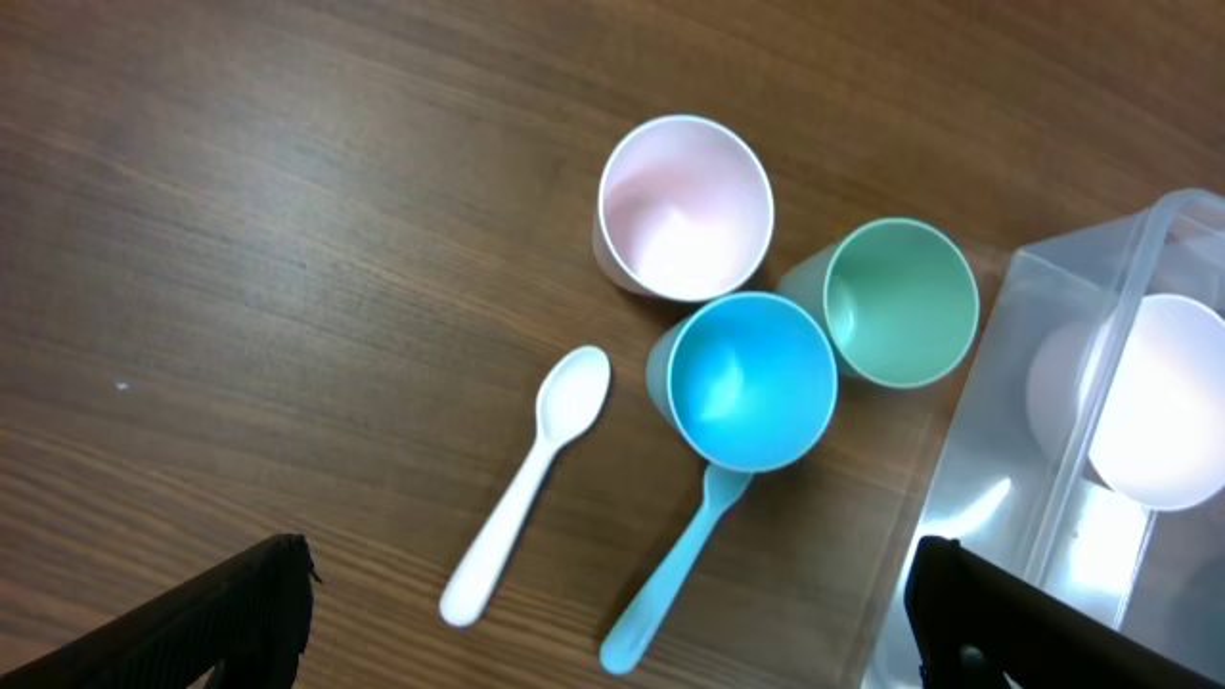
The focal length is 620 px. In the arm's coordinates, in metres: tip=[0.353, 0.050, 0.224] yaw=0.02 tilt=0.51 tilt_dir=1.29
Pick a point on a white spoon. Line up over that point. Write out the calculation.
White spoon: pixel (571, 395)
Spot straight below the gripper: (537, 423)
Offset right in the image ~ 0.017 m
Offset up in the image ~ 0.016 m
Image right, in the arm's axes = (cos(yaw), sin(yaw)) = (cos(0.02), sin(0.02)) = (1.000, 0.020)
Image up, in the arm's axes = (-sin(yaw), cos(yaw)) = (-0.020, 1.000)
Move = offset right * image right + offset up * image up = 0.017 * (1.000, 0.020) + 0.016 * (-0.020, 1.000) = (0.017, 0.016) m
Goal = tip + move = (0.353, 0.050) + (0.017, 0.016) = (0.370, 0.066) m
Distance to move = sqrt(0.017**2 + 0.016**2) = 0.023 m
Lined up before moving (within 0.02 m)? 0.023 >= 0.02, so no
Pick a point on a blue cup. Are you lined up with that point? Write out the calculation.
Blue cup: pixel (741, 370)
Spot straight below the gripper: (537, 423)
Offset right in the image ~ 0.109 m
Offset up in the image ~ 0.030 m
Image right, in the arm's axes = (cos(yaw), sin(yaw)) = (cos(0.02), sin(0.02)) = (1.000, 0.020)
Image up, in the arm's axes = (-sin(yaw), cos(yaw)) = (-0.020, 1.000)
Move = offset right * image right + offset up * image up = 0.109 * (1.000, 0.020) + 0.030 * (-0.020, 1.000) = (0.108, 0.032) m
Goal = tip + move = (0.353, 0.050) + (0.108, 0.032) = (0.461, 0.082) m
Distance to move = sqrt(0.108**2 + 0.032**2) = 0.113 m
Lined up (within 0.02 m)? 0.113 >= 0.02, so no
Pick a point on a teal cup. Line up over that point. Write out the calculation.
Teal cup: pixel (887, 288)
Spot straight below the gripper: (537, 423)
Offset right in the image ~ 0.185 m
Offset up in the image ~ 0.074 m
Image right, in the arm's axes = (cos(yaw), sin(yaw)) = (cos(0.02), sin(0.02)) = (1.000, 0.020)
Image up, in the arm's axes = (-sin(yaw), cos(yaw)) = (-0.020, 1.000)
Move = offset right * image right + offset up * image up = 0.185 * (1.000, 0.020) + 0.074 * (-0.020, 1.000) = (0.184, 0.078) m
Goal = tip + move = (0.353, 0.050) + (0.184, 0.078) = (0.537, 0.128) m
Distance to move = sqrt(0.184**2 + 0.078**2) = 0.200 m
Lined up before moving (within 0.02 m)? 0.200 >= 0.02, so no
